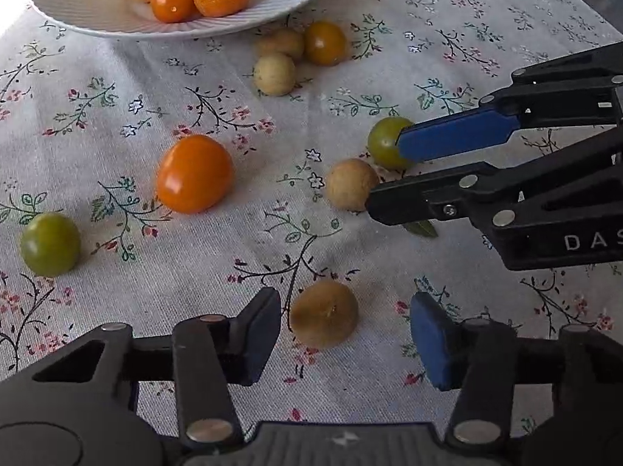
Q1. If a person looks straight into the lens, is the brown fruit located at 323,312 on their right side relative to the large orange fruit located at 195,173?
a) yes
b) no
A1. b

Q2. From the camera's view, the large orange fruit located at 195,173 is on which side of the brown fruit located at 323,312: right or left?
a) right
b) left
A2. b

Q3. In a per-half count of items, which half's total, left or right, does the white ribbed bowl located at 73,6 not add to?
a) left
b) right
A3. b

